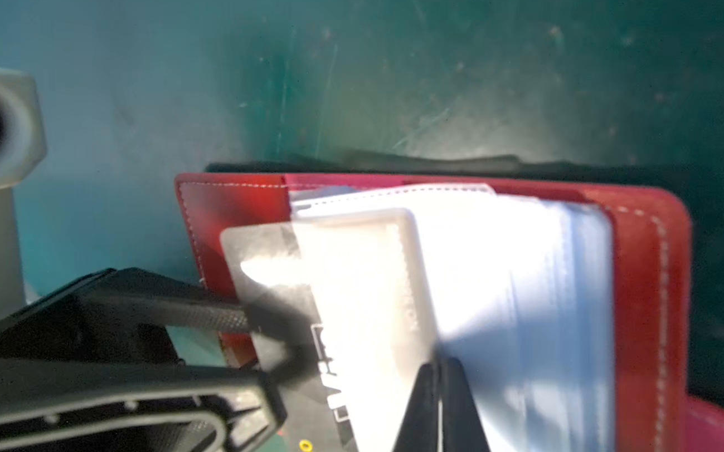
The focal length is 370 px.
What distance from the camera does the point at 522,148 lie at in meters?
0.072

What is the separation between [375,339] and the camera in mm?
101

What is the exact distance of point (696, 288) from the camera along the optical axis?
6.0 centimetres

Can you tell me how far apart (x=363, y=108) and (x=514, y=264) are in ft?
0.167

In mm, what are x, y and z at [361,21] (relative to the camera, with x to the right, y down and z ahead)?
(0, -45, 86)

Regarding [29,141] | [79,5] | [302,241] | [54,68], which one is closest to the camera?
[302,241]

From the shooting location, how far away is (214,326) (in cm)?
14.7

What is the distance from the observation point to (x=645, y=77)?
0.054 metres

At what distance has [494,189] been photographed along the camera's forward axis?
0.248ft

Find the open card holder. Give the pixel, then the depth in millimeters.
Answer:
(649, 322), 63 millimeters

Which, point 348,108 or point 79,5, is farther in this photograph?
point 79,5

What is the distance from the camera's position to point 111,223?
0.228 m

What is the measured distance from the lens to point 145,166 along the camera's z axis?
0.591 ft

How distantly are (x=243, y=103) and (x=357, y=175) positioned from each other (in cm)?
4.7

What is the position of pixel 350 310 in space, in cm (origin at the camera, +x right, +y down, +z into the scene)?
(-0.2, 2.0, 10.3)

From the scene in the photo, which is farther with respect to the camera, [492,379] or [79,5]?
[79,5]

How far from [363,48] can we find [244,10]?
0.142ft

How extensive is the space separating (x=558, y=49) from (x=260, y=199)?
94 millimetres

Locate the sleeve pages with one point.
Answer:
(532, 294)
